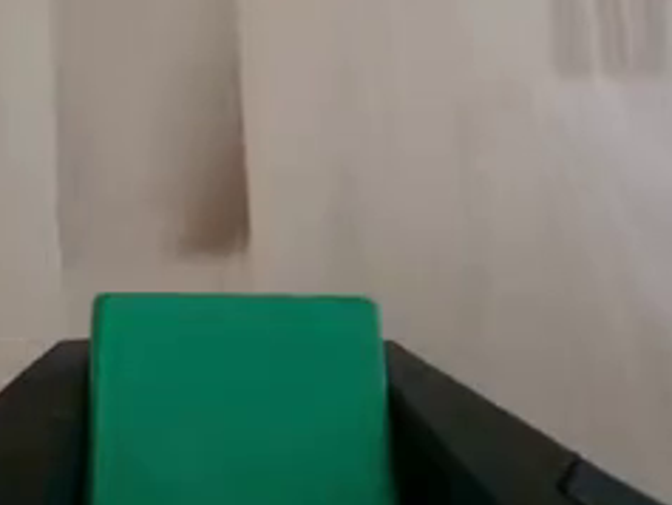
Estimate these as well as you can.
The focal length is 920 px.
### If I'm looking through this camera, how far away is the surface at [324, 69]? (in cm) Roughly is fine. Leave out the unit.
21

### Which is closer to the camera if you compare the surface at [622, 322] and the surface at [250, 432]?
surface at [250, 432]

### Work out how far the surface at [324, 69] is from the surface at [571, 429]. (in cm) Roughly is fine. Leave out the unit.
9

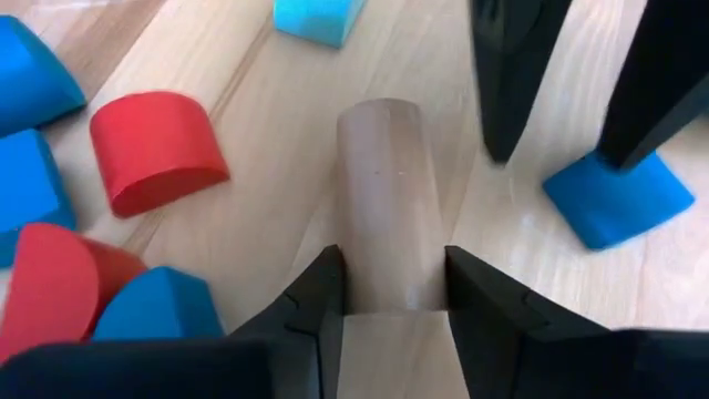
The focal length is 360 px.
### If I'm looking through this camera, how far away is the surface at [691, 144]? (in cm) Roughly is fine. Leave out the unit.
14

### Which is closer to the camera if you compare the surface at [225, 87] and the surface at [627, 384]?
surface at [627, 384]

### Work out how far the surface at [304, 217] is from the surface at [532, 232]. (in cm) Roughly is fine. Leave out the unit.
8

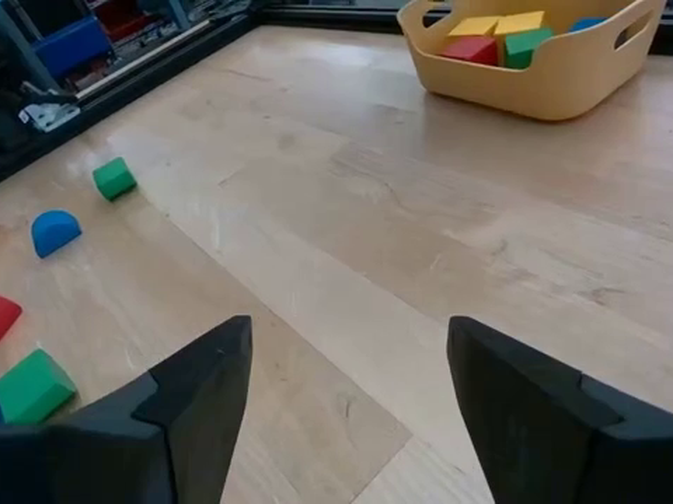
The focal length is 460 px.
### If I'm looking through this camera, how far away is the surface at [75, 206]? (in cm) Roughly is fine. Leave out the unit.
41

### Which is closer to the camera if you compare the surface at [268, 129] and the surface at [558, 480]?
surface at [558, 480]

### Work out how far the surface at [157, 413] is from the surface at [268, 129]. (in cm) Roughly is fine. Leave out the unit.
37

